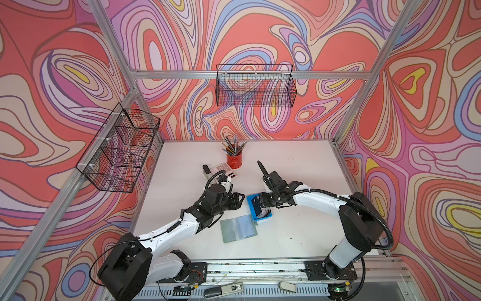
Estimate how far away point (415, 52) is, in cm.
71.7
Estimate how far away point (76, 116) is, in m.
0.632
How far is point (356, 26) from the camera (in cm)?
79.8
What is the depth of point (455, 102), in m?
0.575
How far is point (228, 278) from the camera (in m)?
0.738
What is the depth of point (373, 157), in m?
0.931
